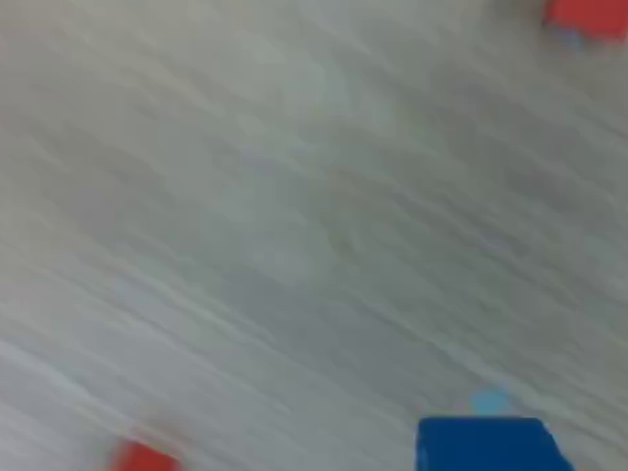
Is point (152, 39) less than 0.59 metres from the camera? yes
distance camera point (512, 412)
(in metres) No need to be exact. 0.33 metres
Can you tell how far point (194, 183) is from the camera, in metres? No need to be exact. 0.32 metres
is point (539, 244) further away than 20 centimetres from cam yes
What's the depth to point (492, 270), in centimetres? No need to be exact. 32 centimetres
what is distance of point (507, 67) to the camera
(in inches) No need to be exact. 12 inches
